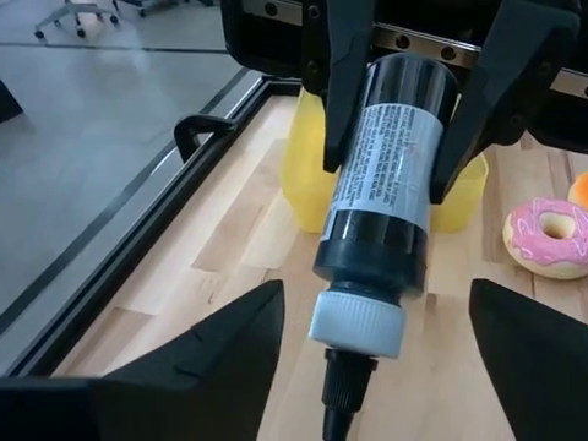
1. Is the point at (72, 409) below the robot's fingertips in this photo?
Yes.
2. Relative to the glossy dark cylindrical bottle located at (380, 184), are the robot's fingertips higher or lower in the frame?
Lower.
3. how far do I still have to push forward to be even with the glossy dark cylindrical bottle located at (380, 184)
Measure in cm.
1.4 cm.
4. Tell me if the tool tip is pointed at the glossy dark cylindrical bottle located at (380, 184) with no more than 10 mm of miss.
No.
